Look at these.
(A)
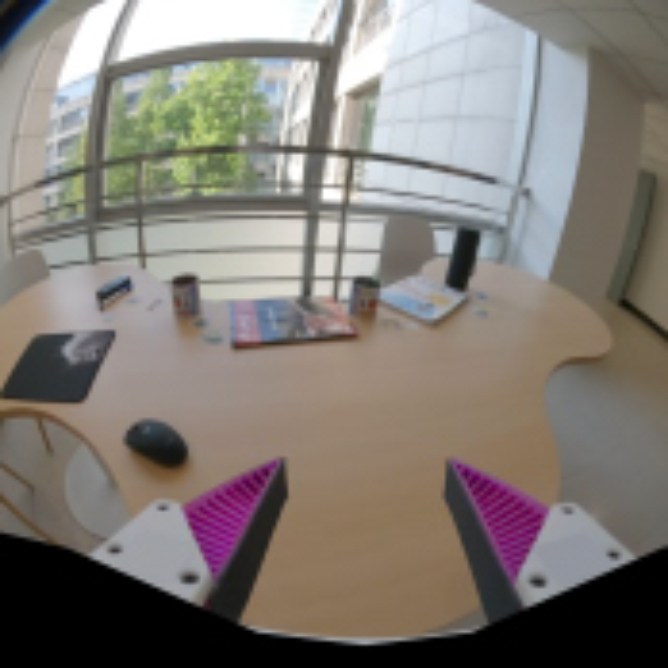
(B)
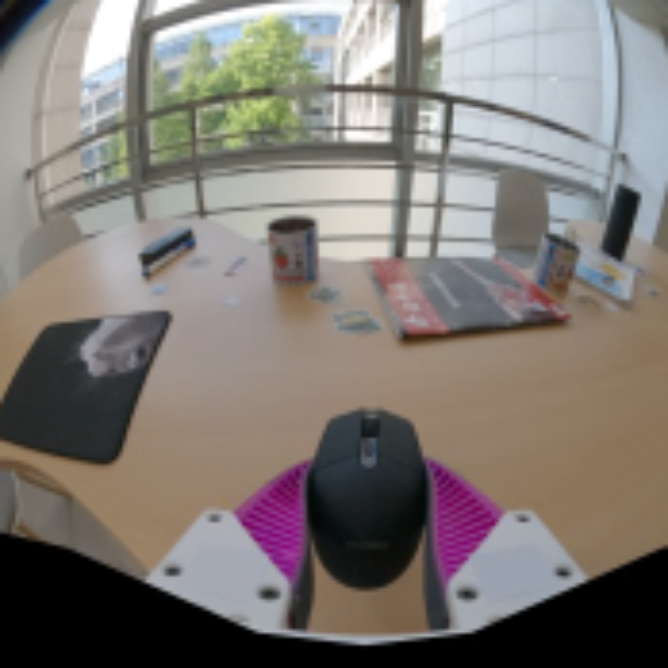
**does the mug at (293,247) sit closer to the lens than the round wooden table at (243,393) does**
No.

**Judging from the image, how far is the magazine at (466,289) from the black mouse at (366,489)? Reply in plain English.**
The magazine at (466,289) and the black mouse at (366,489) are 0.421 m apart.

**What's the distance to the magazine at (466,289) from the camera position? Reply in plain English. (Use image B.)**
The distance between the lens and the magazine at (466,289) is 0.468 m.

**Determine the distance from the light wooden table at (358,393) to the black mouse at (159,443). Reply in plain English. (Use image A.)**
The segment joining the light wooden table at (358,393) and the black mouse at (159,443) has a length of 0.339 m.

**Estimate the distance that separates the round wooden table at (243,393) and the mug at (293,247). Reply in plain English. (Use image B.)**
The round wooden table at (243,393) and the mug at (293,247) sit about 0.221 m from each other.

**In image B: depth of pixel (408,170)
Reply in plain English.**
Pixel (408,170) lies at roughly 1.622 m from the camera.

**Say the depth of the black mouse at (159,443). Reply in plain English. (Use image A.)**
The black mouse at (159,443) has a depth from the camera of 0.398 m.

